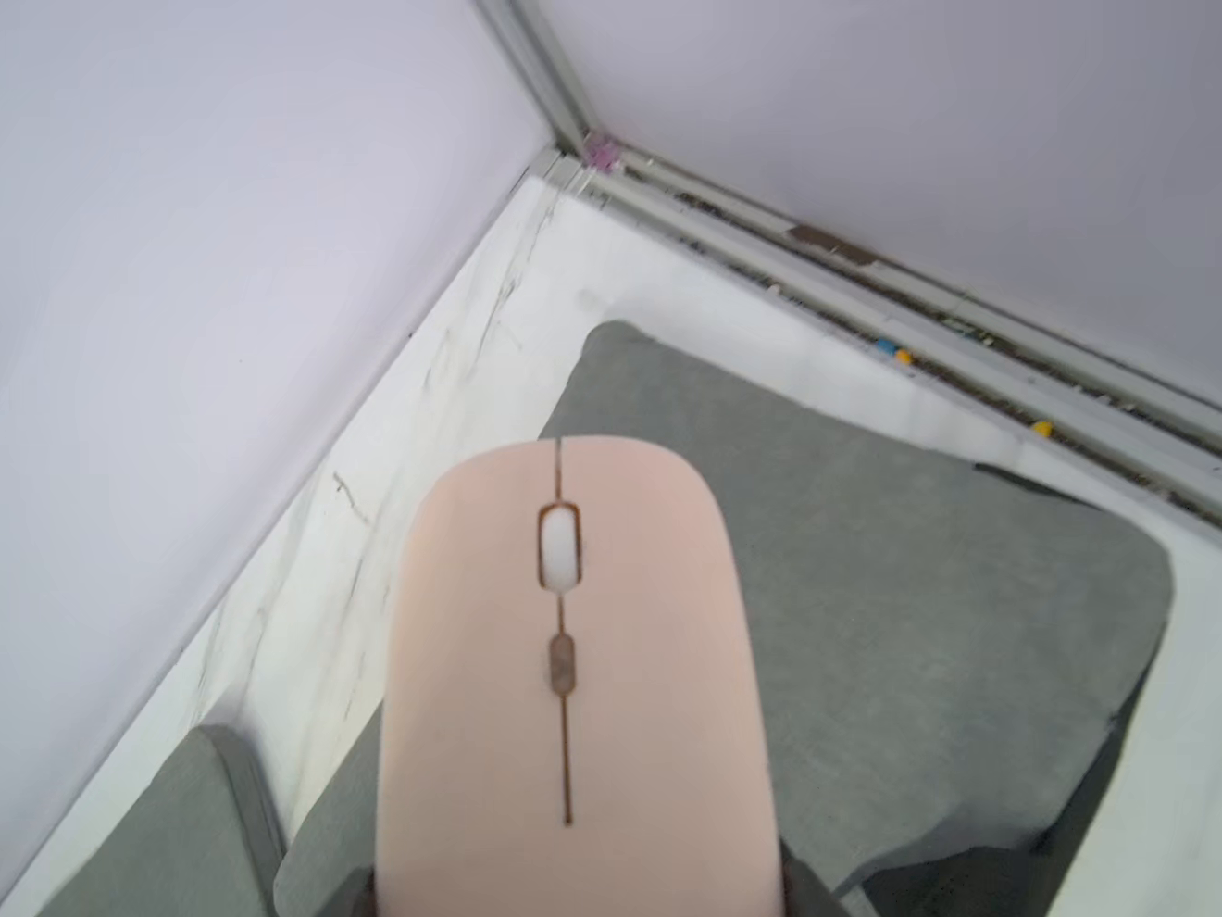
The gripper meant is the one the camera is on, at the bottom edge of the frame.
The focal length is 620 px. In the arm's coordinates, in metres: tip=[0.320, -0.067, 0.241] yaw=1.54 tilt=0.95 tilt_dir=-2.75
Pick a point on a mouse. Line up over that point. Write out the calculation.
Mouse: pixel (574, 770)
Spot straight below the gripper: (577, 905)
Gap right in the picture ≈ 0.009 m
Gap up in the picture ≈ 0.017 m
Picture right, in the arm's axes = (cos(yaw), sin(yaw)) = (cos(1.54), sin(1.54)) = (0.031, 1.000)
Picture up, in the arm's axes = (-sin(yaw), cos(yaw)) = (-1.000, 0.031)
Move = gap right × picture right + gap up × picture up = 0.009 × (0.031, 1.000) + 0.017 × (-1.000, 0.031) = (-0.017, 0.010) m
Goal = tip + move = (0.320, -0.067) + (-0.017, 0.010) = (0.303, -0.057) m
Distance to move = √((-0.017)² + 0.010²) = 0.01972 m
Already lined up (within 0.02 m)? 0.01972 < 0.02, so yes
